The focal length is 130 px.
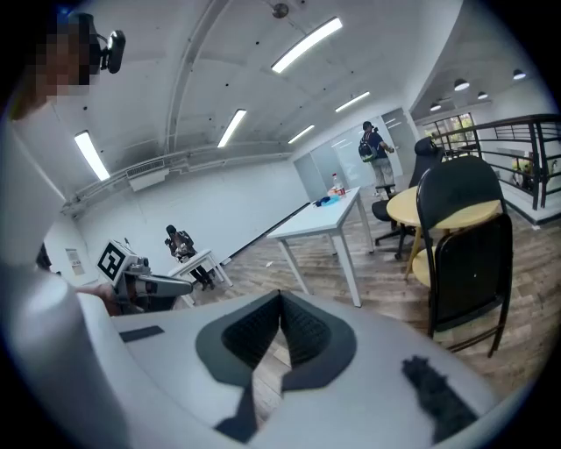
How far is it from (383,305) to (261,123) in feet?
18.072

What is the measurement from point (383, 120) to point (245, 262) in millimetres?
6451

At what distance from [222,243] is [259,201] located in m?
2.028

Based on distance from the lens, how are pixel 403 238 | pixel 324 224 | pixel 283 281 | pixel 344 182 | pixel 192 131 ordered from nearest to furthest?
pixel 324 224, pixel 403 238, pixel 283 281, pixel 192 131, pixel 344 182

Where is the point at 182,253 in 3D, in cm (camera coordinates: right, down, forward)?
(-182.6, 51.7, 201.6)

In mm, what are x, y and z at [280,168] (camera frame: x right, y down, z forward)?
(-176, -2638, 5868)

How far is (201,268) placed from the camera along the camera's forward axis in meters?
2.372

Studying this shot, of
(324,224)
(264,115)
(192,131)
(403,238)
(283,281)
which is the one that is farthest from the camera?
(264,115)

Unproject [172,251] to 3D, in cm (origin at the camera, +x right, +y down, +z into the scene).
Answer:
(-208.9, 48.6, 201.5)

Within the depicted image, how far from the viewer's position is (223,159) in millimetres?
3664

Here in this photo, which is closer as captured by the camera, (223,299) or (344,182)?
(223,299)

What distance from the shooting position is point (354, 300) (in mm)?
864

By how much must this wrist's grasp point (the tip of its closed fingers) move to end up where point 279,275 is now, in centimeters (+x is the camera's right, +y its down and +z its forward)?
(-6.1, 68.8, 175.3)

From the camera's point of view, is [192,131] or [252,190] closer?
[192,131]

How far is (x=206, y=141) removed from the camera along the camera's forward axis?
3327mm

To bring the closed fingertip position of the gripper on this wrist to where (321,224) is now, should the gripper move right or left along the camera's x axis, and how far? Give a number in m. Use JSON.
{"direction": "right", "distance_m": 0.229}

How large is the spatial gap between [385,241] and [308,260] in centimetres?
108.1

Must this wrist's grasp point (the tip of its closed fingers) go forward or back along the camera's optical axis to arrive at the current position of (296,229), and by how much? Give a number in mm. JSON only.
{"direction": "forward", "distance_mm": 787}

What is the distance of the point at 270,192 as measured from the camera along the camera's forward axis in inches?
205.91

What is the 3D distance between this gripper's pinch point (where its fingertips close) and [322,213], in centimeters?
92.6

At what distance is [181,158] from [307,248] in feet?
12.496

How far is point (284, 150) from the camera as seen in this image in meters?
5.862

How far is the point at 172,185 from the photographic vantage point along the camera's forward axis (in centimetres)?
296.3

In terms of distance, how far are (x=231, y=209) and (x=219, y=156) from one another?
5.894 ft

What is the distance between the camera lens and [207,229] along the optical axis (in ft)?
11.336

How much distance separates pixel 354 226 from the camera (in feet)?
7.168

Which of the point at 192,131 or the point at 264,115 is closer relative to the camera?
the point at 192,131
